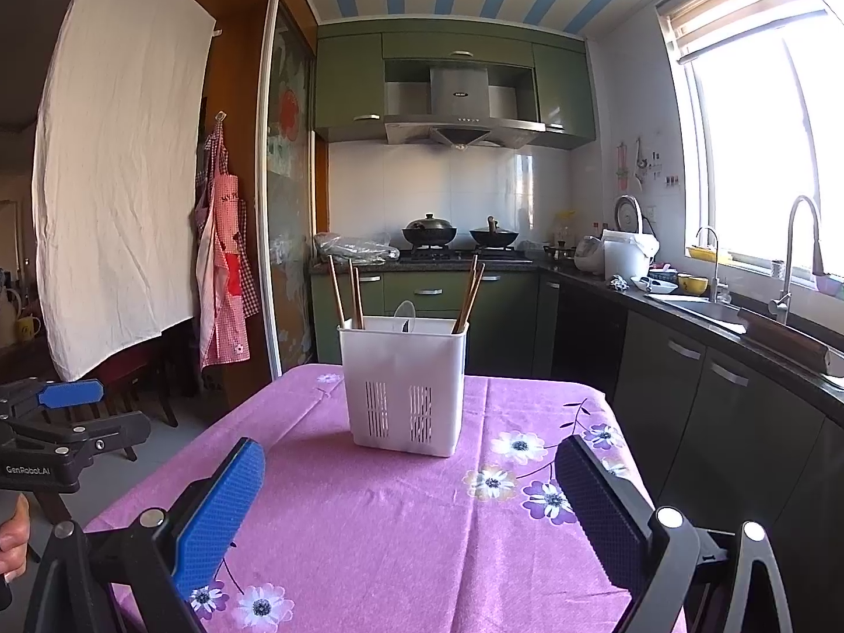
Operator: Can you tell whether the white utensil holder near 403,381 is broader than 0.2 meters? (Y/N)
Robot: N
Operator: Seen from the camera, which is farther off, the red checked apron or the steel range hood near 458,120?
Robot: the steel range hood
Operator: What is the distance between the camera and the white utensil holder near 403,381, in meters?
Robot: 0.40 meters
